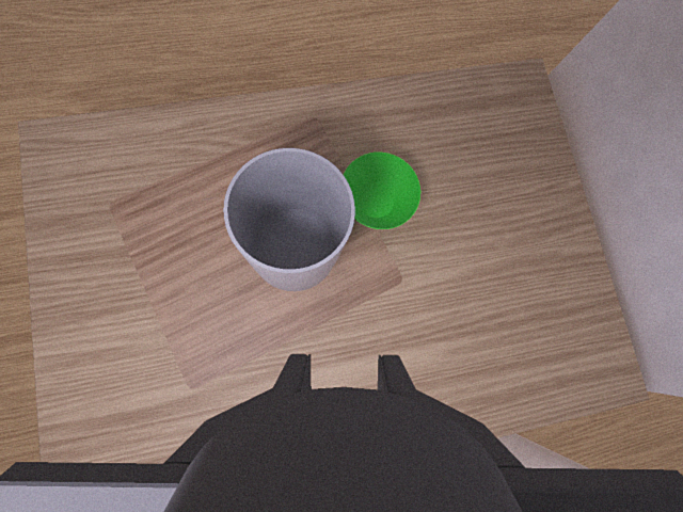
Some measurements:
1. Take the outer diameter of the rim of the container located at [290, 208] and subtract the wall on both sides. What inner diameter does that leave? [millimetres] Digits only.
114
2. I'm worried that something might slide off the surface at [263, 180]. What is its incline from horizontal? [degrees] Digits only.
90
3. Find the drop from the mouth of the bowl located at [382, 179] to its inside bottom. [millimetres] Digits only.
38
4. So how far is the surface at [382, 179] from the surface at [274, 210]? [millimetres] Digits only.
159
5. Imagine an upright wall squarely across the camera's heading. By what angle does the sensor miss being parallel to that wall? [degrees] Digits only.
78
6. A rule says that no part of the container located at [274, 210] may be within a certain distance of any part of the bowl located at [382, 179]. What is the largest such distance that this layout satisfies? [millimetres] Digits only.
22
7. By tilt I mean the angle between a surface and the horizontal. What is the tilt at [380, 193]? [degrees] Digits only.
0
